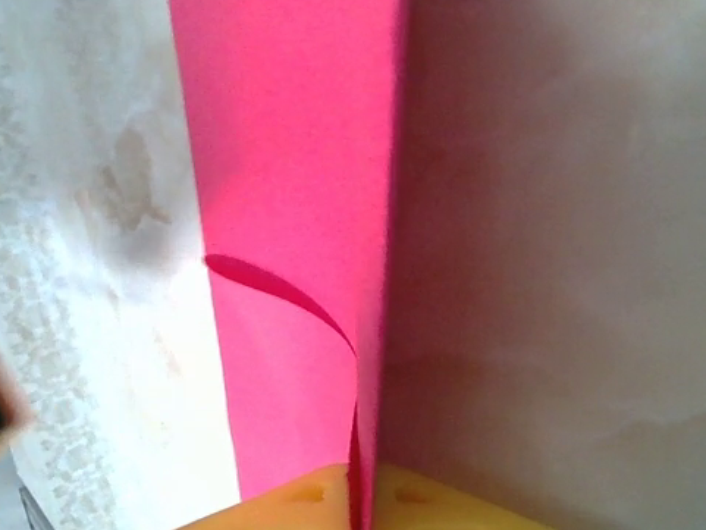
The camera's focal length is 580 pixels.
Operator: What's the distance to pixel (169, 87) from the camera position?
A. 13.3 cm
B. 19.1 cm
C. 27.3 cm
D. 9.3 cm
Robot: A.
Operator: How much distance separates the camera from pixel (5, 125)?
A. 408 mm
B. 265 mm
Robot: B.
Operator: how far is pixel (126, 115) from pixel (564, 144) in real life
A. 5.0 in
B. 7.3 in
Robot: A.
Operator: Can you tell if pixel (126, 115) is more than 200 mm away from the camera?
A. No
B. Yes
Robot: A.
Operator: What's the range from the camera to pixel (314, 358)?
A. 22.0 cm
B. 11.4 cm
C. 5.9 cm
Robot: B.
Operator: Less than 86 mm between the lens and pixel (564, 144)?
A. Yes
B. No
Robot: A.
